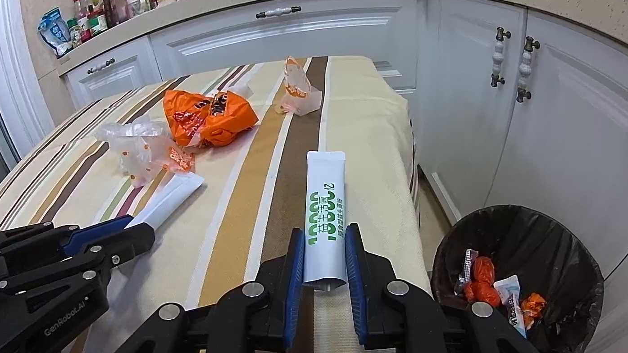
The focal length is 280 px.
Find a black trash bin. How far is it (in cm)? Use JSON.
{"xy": [524, 242], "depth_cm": 35.2}
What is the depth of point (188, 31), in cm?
62.6
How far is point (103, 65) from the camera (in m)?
0.600
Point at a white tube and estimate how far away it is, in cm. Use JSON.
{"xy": [324, 273], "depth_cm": 10.7}
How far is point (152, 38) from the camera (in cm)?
61.4
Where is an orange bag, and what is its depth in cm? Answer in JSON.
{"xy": [198, 120], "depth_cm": 22.2}
